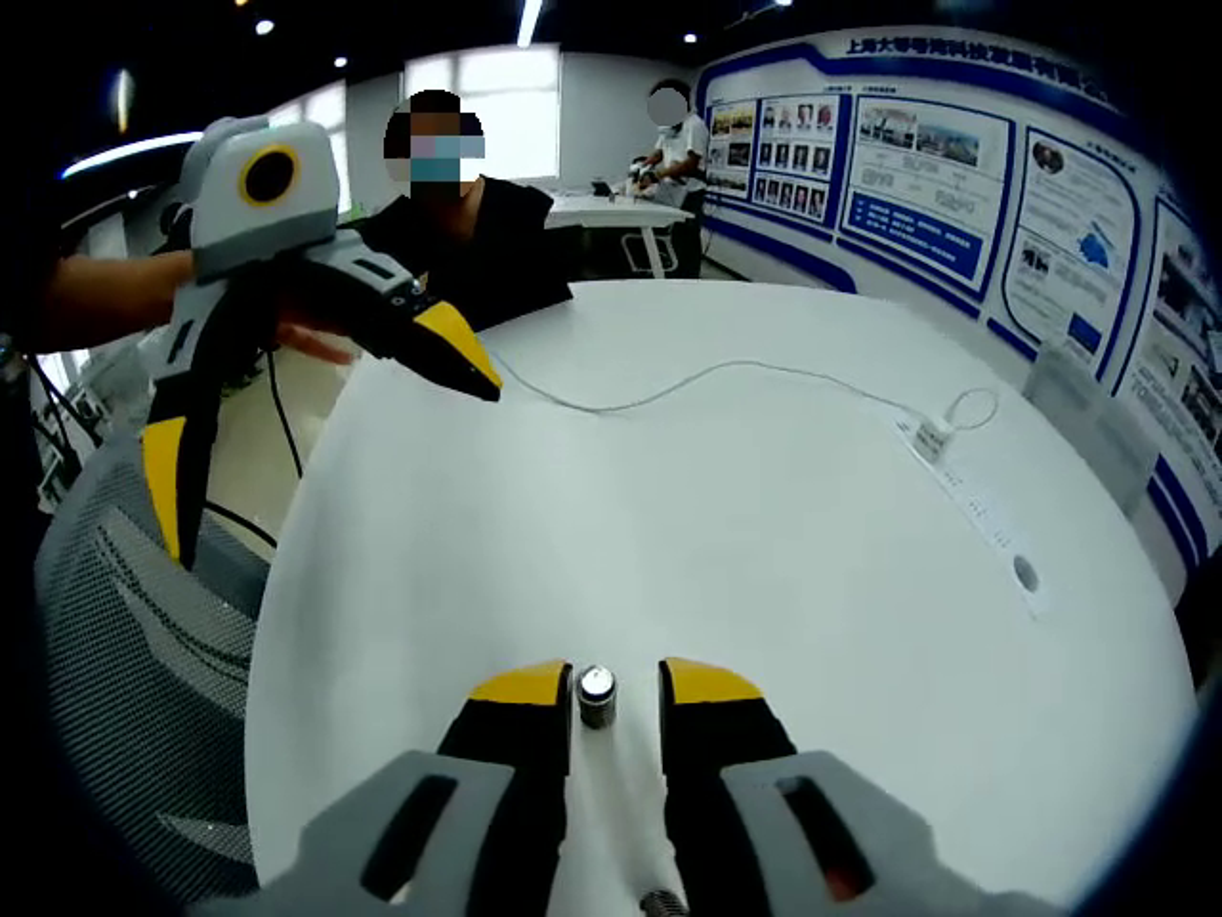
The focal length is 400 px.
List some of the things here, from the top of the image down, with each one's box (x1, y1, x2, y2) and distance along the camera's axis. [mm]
white desk: [546, 195, 691, 279]; 1678 mm
white desk: [246, 281, 1193, 917]; 254 mm
white power adapter: [913, 418, 955, 466]; 301 mm
small metal cylinder: [577, 665, 617, 730]; 125 mm

